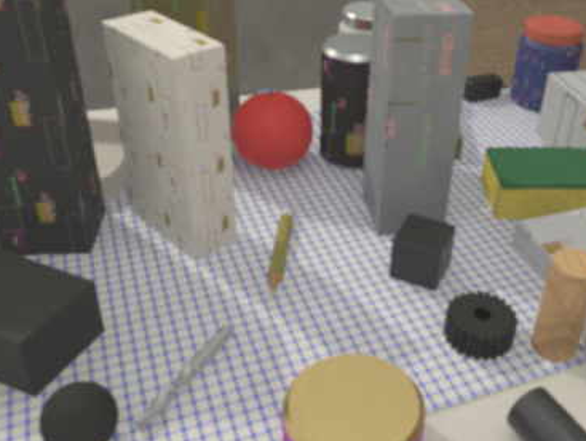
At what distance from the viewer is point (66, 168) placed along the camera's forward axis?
533 mm

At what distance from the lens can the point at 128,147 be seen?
57.9 centimetres

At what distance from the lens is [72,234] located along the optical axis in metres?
0.568

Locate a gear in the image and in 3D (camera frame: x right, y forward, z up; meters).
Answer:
[479, 325], at (0.132, 0.472, -0.074)

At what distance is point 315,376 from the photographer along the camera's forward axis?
1.383ft

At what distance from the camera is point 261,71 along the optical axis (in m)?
1.130

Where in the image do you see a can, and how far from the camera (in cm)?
(344,99), 64.0 cm

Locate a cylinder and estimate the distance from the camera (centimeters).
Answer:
[566,304], 44.0 centimeters

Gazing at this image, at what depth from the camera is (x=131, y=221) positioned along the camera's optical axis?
61.8 cm

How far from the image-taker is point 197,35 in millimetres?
503

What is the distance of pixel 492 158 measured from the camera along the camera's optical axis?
0.625 metres

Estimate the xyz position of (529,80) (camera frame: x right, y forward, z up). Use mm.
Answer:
(279, 776, 165)
